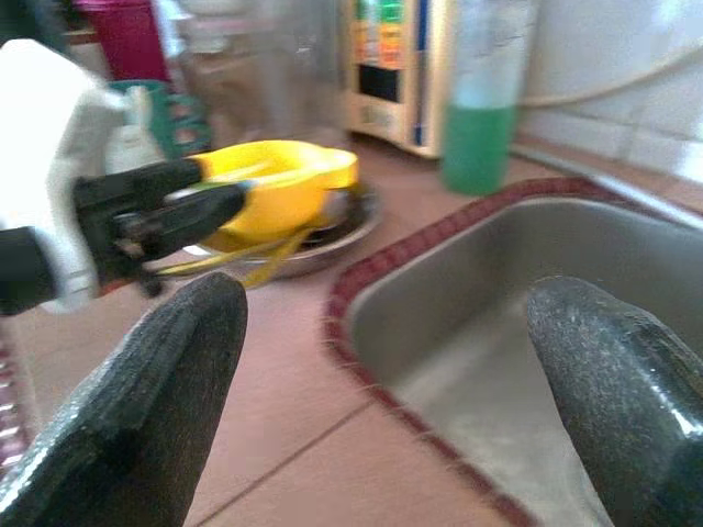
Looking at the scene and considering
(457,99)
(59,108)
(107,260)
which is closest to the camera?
(59,108)

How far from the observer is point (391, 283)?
33.2 centimetres

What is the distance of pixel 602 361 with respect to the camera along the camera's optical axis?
0.07 meters

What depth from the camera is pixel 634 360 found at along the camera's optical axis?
0.07 meters

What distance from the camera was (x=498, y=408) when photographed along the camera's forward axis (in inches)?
15.57

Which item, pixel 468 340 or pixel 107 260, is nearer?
pixel 107 260

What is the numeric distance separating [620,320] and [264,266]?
23.1 cm

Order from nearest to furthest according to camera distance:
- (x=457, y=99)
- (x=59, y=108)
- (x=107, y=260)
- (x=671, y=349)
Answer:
(x=671, y=349), (x=59, y=108), (x=107, y=260), (x=457, y=99)

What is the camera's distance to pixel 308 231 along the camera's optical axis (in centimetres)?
32.5

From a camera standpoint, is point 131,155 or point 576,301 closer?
point 576,301

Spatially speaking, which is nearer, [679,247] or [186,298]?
[186,298]

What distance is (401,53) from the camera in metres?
0.41

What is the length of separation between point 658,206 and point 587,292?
1.218 feet

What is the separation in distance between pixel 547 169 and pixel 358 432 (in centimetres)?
36.2

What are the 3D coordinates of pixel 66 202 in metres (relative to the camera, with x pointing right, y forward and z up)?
(-0.114, 0.175, 0.022)

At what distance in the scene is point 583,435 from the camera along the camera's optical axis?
0.08 meters

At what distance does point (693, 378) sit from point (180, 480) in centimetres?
7.8

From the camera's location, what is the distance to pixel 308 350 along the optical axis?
0.833 ft

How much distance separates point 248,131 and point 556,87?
340 mm

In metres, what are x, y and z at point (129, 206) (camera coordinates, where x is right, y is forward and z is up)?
(-0.104, 0.204, 0.024)

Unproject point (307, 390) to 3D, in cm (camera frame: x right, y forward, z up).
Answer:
(-2.3, 23.1, -7.0)

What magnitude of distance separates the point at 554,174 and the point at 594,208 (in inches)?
2.29

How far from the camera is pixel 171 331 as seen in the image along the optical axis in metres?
0.07
